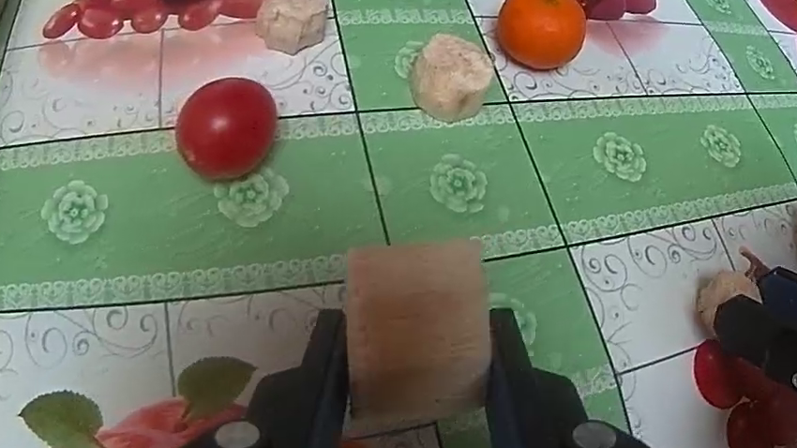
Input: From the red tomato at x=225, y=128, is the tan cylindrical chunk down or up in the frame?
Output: down
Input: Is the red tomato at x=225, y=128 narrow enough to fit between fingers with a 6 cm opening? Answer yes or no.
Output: yes
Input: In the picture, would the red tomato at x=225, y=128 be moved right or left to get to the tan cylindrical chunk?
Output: right
